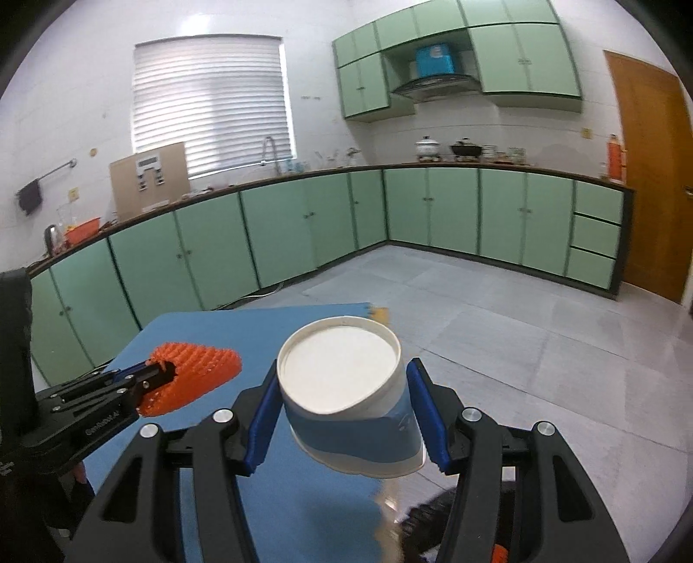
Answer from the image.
I'm wondering how far the surface at column 531, row 260 is from the surface at column 386, row 360.
A: 137.0cm
B: 94.1cm
C: 199.5cm
Answer:
C
Need to know the nearer one: the surface at column 536, row 220 or the surface at column 454, row 341.
A: the surface at column 454, row 341
B: the surface at column 536, row 220
Answer:
A
Going by depth from the camera, is the surface at column 386, row 360 the nearer one relative to the surface at column 531, row 260?
A: No
B: Yes
Answer:
B
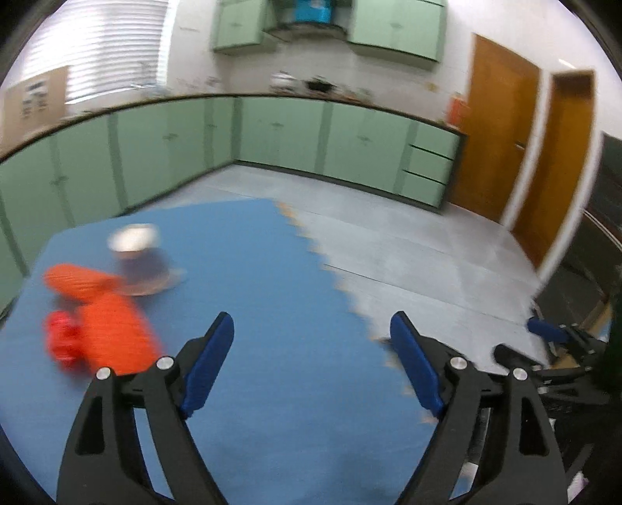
I'm wondering how far the surface at column 448, row 211 is from the surface at column 413, row 199.
A: 47.9cm
B: 26.1cm
Answer:
A
Need to know the nearer one: the surface at column 323, row 247 or the surface at column 179, row 142.
A: the surface at column 323, row 247
B: the surface at column 179, row 142
Answer:
A
Going by depth from the camera, is the surface at column 448, row 211 the nearer one relative to the surface at column 118, row 357?
A: Yes
B: No
Answer:
B
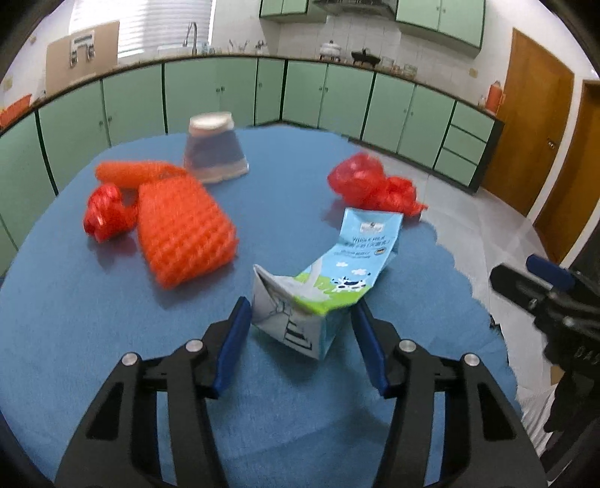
I'm wondering how far the surface at column 343, row 359 is from the surface at column 170, row 221.
A: 20.6cm
B: 14.2cm
Answer:
B
Need to know the nearer one: the surface at column 242, row 436 or the surface at column 343, row 359.
A: the surface at column 343, row 359
B: the surface at column 242, row 436
Answer:
B
Going by depth from the camera, is the surface at column 229, row 346 the nearer one relative to the surface at column 170, row 221?
A: Yes
B: No
Answer:
A
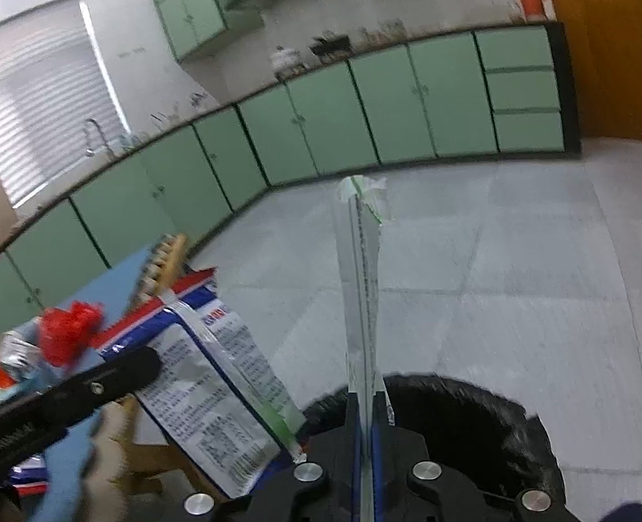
I'm wondering how far the surface at column 398, row 438 is from the surface at column 467, row 31.
A: 192.5cm
B: 118.8cm
C: 312.0cm
Answer:
A
Need to know the nearer one: the surface at column 398, row 438 or the surface at column 101, row 102.
A: the surface at column 398, row 438
B: the surface at column 101, row 102
Answer:
A
Going by depth from the camera, is the surface at column 587, row 189 the nearer one relative to the surface at column 467, row 31?
A: No
B: Yes
Answer:
B
